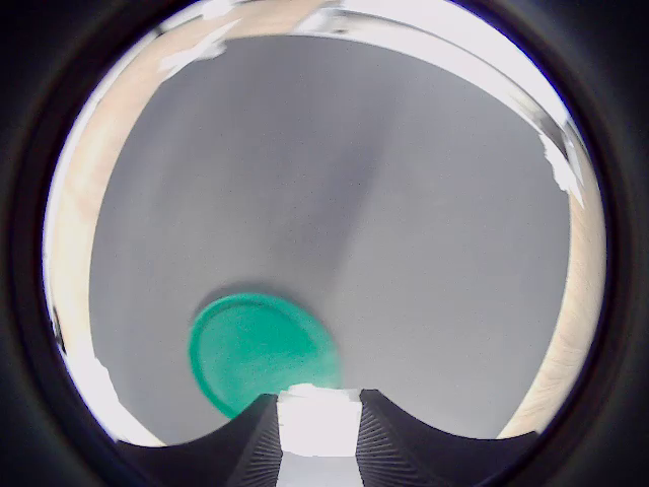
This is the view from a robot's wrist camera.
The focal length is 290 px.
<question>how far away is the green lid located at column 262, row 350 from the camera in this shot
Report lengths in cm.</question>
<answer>About 13.5cm</answer>
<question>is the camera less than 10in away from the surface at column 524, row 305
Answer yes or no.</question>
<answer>Yes</answer>
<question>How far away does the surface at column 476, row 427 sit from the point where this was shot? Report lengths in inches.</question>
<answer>About 4.9in</answer>
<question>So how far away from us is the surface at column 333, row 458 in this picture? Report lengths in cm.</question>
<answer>About 13.0cm</answer>
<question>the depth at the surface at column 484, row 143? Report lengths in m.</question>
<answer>About 0.139m</answer>
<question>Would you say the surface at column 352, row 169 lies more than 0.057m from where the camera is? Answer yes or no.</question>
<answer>Yes</answer>
